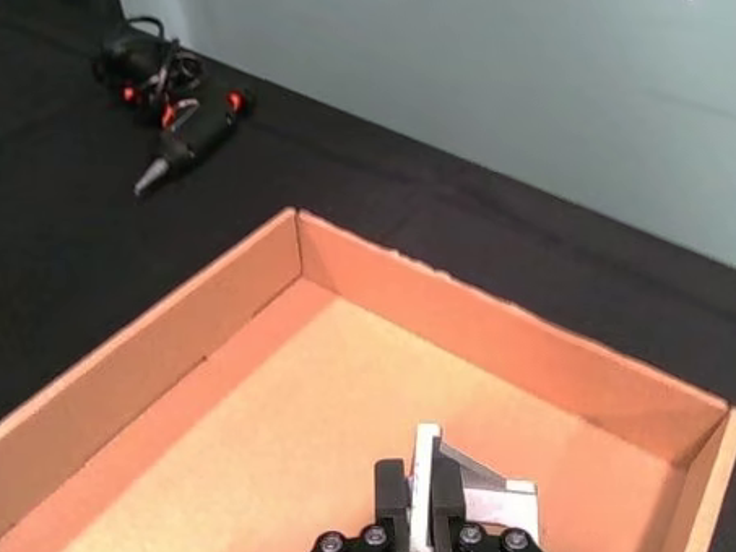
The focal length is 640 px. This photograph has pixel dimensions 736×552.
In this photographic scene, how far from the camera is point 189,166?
0.394 meters

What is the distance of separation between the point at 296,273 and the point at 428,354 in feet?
0.253

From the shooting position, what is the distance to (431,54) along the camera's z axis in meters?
0.717

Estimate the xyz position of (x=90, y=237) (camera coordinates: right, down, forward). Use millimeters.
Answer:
(-151, -21, 346)

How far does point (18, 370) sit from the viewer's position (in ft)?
0.914

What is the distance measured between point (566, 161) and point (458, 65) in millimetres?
159

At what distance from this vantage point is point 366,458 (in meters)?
0.246

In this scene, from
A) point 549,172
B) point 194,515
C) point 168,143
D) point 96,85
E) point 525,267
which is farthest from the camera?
point 549,172

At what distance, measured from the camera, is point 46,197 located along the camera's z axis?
37.1 cm

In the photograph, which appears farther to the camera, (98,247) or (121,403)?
(98,247)

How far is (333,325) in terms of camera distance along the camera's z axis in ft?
0.970

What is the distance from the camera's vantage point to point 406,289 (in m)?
0.279

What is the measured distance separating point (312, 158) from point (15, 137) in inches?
7.99

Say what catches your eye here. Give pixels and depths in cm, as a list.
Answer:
- angle iron (462, 497): 14.5 cm

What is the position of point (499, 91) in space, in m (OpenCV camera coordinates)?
(0.143, -0.200, 0.685)

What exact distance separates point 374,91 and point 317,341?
58.6 cm

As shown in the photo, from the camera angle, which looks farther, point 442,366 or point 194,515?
point 442,366

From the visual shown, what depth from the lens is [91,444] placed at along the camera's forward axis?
9.51 inches
